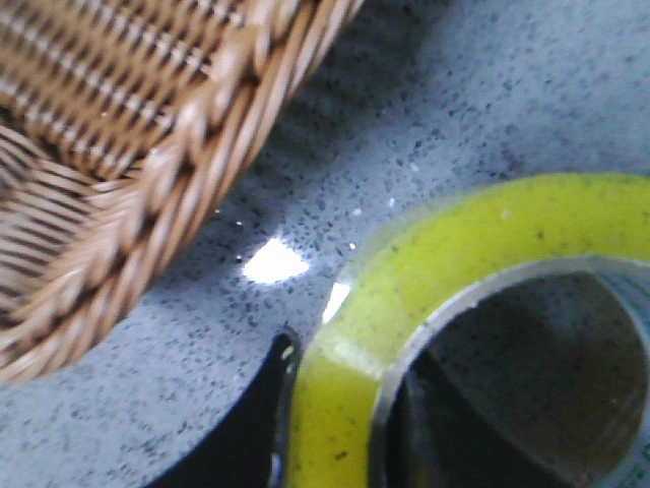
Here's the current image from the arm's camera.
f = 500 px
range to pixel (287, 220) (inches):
6.8
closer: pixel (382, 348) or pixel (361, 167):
pixel (382, 348)
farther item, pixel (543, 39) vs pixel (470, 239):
pixel (543, 39)
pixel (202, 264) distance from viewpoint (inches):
7.0
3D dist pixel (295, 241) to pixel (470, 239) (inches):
3.5
